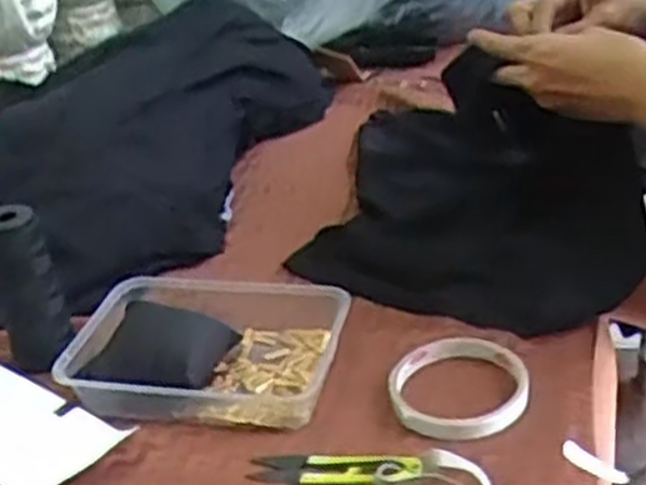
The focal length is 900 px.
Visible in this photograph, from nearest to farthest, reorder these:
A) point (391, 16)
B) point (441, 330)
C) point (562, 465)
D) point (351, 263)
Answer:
1. point (562, 465)
2. point (441, 330)
3. point (351, 263)
4. point (391, 16)

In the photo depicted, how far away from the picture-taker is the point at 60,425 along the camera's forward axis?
0.564m

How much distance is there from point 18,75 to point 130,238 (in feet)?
1.505

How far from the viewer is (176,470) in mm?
528

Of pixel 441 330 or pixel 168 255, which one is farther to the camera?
pixel 168 255

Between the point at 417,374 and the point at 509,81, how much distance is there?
251 millimetres

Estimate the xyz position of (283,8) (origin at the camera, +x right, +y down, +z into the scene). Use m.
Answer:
(-0.054, -0.316, 1.212)

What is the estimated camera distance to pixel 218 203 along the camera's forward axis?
32.76 inches

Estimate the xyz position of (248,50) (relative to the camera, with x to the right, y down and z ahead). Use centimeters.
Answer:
(-8.3, -21.4, 100.3)

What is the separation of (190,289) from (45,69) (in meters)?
0.572

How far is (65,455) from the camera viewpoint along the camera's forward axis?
0.542 m

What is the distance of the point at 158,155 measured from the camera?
2.655 ft

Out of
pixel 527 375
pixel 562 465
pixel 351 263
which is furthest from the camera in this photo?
pixel 351 263

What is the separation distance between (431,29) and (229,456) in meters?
0.852

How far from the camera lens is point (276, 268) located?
2.460 feet

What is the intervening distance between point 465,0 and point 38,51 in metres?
0.567

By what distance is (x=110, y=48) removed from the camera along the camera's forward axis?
96.5cm

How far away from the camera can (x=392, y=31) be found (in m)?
1.236

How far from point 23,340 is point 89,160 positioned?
18.8 centimetres

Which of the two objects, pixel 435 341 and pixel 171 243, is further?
pixel 171 243

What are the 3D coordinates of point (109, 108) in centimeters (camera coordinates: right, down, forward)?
(-18.6, -11.7, 78.7)

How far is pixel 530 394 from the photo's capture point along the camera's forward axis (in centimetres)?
54.9
